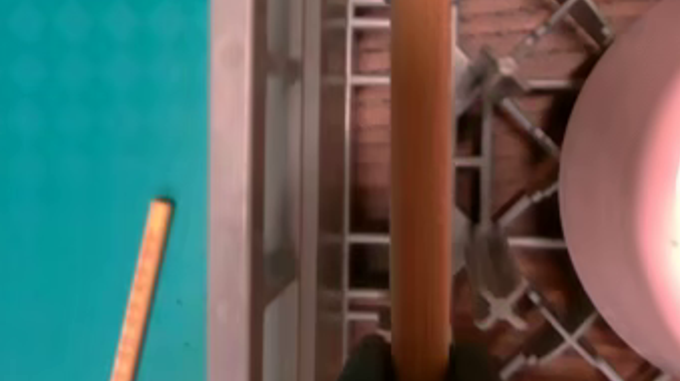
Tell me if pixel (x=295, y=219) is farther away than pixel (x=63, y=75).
No

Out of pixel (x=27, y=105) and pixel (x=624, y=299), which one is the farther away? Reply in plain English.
The more distant is pixel (x=27, y=105).

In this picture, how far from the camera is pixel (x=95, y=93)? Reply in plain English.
Roughly 247 mm.

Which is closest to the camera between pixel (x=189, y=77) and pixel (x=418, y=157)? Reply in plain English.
pixel (x=418, y=157)

